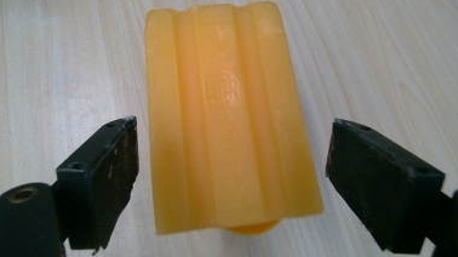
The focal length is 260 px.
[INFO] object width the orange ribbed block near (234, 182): 7.2 cm
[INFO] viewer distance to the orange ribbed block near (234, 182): 11.5 cm
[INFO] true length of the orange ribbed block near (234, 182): 11.6 cm
